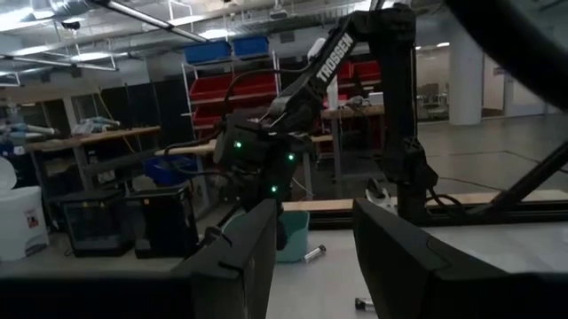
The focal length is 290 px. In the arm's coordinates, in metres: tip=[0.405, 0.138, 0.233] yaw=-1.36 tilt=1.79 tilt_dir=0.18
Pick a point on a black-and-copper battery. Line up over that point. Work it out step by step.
Black-and-copper battery: at (364, 304)
Going straight down, the gripper lands: below the image
Gap right in the image ≈ 0.065 m
Gap up in the image ≈ 0.234 m
Image right, in the arm's axes = (cos(yaw), sin(yaw)) = (cos(-1.36), sin(-1.36)) = (0.209, -0.978)
Image up, in the arm's axes = (-sin(yaw), cos(yaw)) = (0.978, 0.209)
Move = gap right · image right + gap up · image up = 0.065 · (0.209, -0.978) + 0.234 · (0.978, 0.209) = (0.242, -0.015) m
Target = tip + move = (0.405, 0.138) + (0.242, -0.015) = (0.647, 0.123) m
Distance to move = √(0.242² + (-0.015)²) = 0.242 m
Lined up to begin with (within 0.02 m)? 0.242 ≥ 0.02, so no
